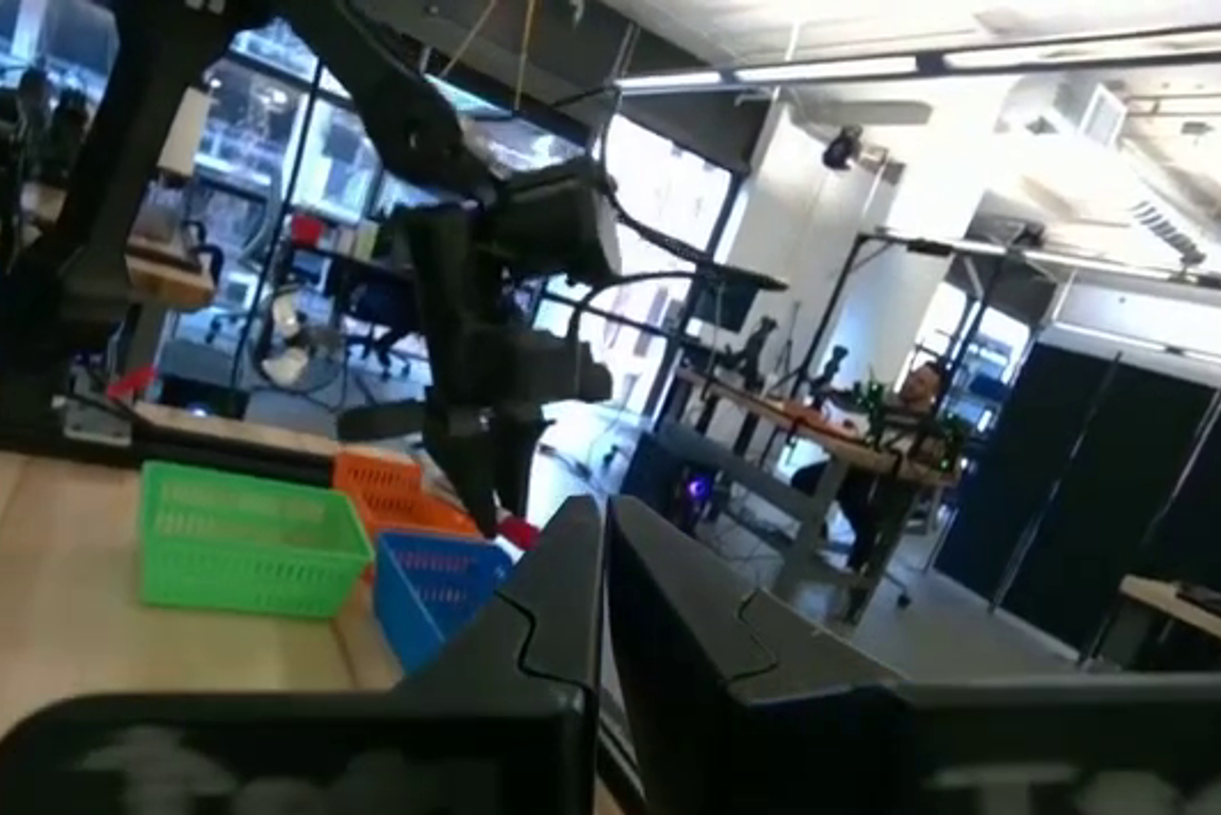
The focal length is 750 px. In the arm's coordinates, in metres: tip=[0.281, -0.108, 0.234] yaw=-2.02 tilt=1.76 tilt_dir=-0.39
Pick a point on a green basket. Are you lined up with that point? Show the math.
Green basket: at (219, 559)
Where the gripper would land if lowered straight down: below the picture
Error right in the picture ~ -0.161 m
Error up in the picture ~ 0.349 m
Picture right, in the arm's axes = (cos(yaw), sin(yaw)) = (cos(-2.02), sin(-2.02)) = (-0.434, -0.901)
Picture up, in the arm's axes = (-sin(yaw), cos(yaw)) = (0.901, -0.434)
Move = error right * picture right + error up * picture up = -0.161 * (-0.434, -0.901) + 0.349 * (0.901, -0.434) = (0.384, -0.006) m
New position = tip + move = (0.281, -0.108) + (0.384, -0.006) = (0.665, -0.114) m
Distance to move = sqrt(0.384**2 + (-0.006)**2) = 0.384 m
Lined up (within 0.02 m)? 0.384 >= 0.02, so no
